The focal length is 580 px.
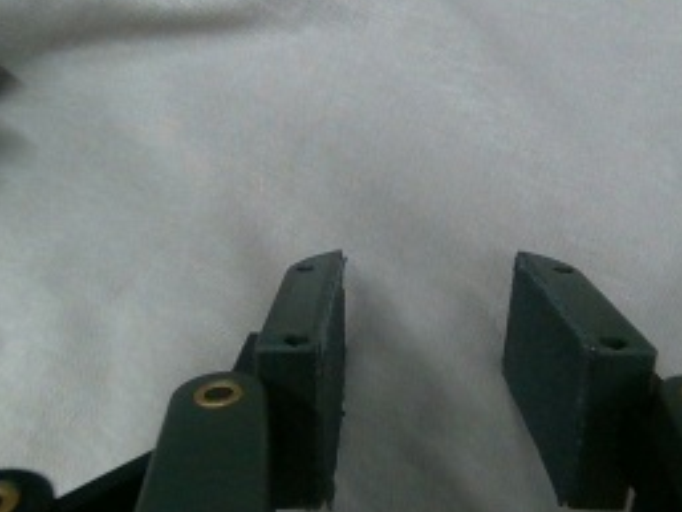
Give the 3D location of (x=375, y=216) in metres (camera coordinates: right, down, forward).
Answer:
(0.007, -0.008, 0.112)

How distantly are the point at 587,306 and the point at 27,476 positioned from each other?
71mm

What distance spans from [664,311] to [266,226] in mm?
82

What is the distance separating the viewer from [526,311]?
87 mm

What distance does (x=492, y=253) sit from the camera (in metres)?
0.105

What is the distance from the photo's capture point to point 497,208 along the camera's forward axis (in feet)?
0.373

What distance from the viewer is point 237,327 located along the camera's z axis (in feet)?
0.333

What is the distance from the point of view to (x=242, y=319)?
0.102 m

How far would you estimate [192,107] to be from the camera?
13.4cm

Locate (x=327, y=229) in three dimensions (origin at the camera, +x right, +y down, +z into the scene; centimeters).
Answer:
(-0.2, -0.5, 11.1)

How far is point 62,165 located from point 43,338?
0.043 metres

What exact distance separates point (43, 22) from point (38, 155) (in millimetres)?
46

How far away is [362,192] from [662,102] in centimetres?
8.5

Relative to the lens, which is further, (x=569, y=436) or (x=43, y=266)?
(x=43, y=266)

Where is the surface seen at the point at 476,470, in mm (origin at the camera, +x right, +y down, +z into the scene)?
(21, 33, 85)

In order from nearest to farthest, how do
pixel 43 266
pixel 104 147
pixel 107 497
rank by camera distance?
pixel 107 497 → pixel 43 266 → pixel 104 147

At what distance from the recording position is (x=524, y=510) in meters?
0.081

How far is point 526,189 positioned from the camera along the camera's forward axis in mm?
120

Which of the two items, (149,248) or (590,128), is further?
(590,128)

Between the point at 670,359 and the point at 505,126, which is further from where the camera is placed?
the point at 505,126

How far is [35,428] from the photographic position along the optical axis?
95mm

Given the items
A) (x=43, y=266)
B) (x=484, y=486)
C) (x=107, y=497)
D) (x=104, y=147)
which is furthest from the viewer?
(x=104, y=147)

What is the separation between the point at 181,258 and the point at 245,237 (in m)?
0.012
